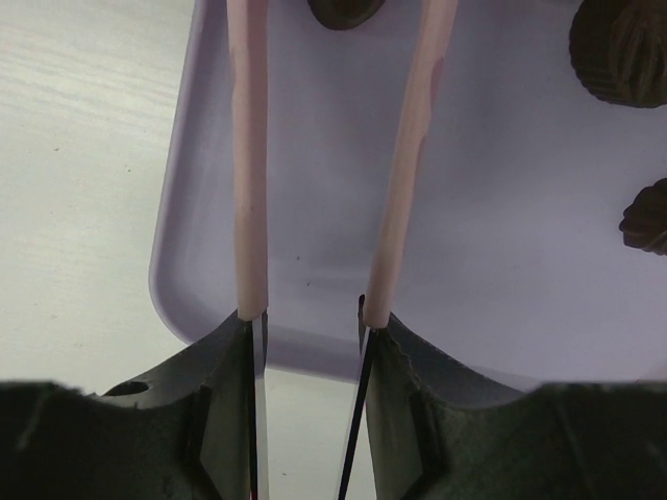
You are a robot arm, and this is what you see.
Input: Which one's further back, point (129,295) or point (553,70)? Answer in a sentence.
Output: My answer is point (129,295).
Input: From the viewpoint of this shot, is point (613,328) under 30 cm away?
Output: Yes
Input: If I'm looking through this camera, how far away is point (44,241)? Answer in cm. Roughly is fine. Tell me briefly.
Output: About 15 cm from the camera.
